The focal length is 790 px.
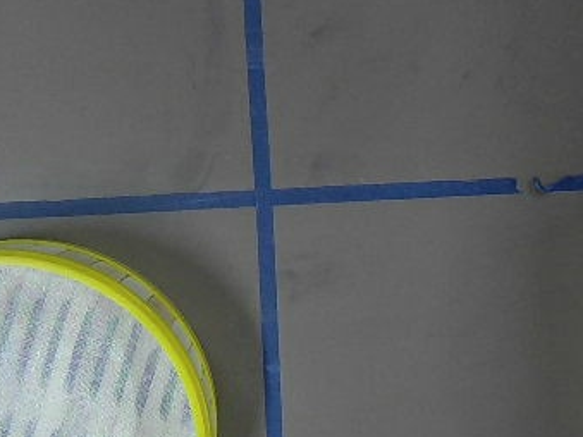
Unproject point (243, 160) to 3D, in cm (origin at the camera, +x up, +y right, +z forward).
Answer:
(3.4, -2.8, 47.4)

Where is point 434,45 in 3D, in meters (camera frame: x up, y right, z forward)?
(0.103, 0.085, 0.471)

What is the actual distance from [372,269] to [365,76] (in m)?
0.115

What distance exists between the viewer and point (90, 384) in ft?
1.484

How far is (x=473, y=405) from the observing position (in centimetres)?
48.7

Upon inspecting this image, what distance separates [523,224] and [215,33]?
21.7cm

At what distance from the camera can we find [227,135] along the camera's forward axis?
1.552 feet

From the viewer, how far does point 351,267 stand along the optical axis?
18.88 inches

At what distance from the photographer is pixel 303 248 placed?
18.83 inches

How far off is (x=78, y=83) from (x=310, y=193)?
5.87 inches

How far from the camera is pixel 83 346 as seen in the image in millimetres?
451

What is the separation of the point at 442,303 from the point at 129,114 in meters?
0.219

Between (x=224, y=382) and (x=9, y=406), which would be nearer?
(x=9, y=406)

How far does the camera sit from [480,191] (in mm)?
478

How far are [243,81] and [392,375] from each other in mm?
199

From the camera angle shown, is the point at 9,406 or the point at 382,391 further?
the point at 382,391

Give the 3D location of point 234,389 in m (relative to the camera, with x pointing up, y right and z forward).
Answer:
(-0.104, -0.034, 0.483)

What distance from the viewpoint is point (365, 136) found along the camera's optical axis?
47.4 centimetres

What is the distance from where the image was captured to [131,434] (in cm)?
45.5

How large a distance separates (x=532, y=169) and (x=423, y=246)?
81 mm

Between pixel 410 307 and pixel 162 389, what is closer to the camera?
pixel 162 389
